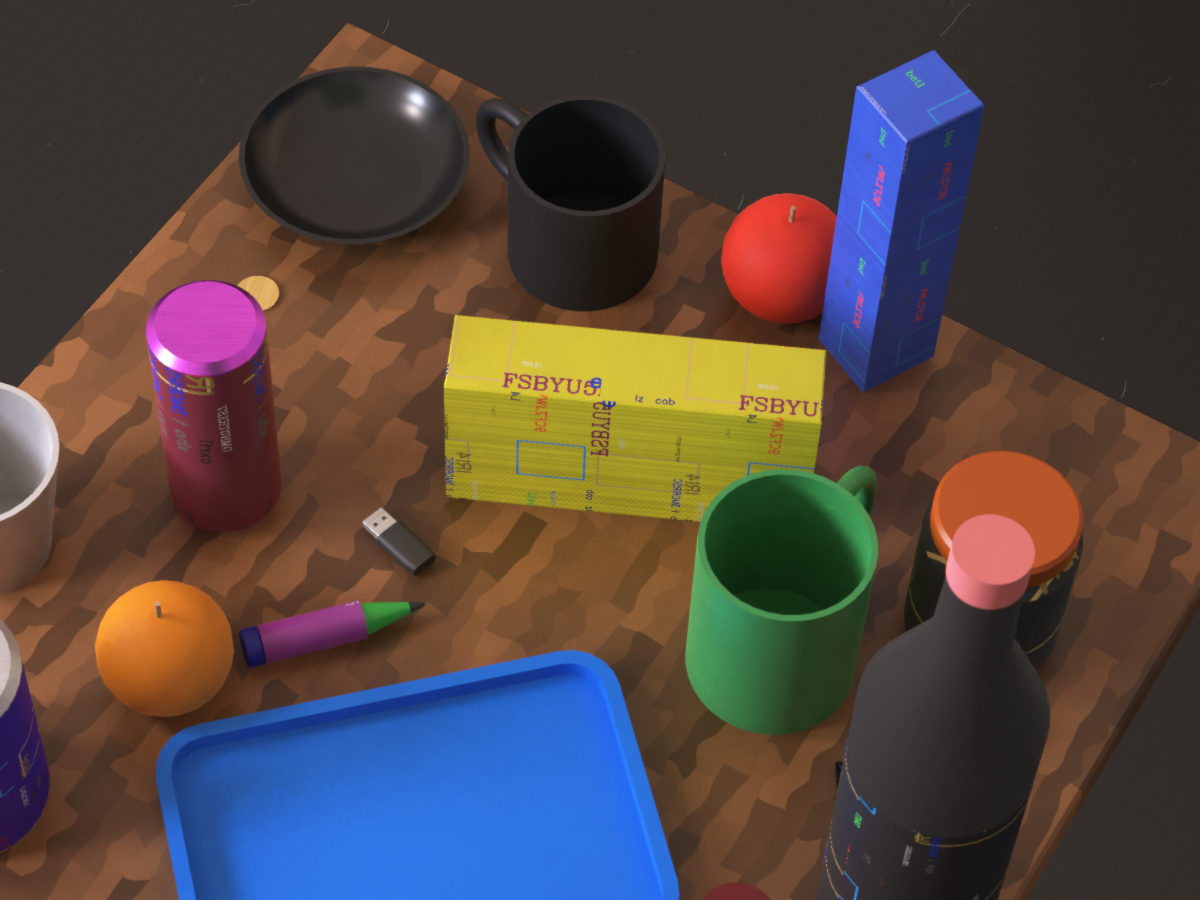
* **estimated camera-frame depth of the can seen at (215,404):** 4.5 ft
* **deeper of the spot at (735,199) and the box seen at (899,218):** the spot at (735,199)
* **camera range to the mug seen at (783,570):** 4.7 ft
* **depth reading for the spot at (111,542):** 4.8 ft
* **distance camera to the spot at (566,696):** 4.6 ft
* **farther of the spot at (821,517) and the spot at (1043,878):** the spot at (1043,878)
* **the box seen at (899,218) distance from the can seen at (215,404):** 1.1 ft
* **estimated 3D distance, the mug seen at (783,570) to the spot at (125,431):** 1.1 ft
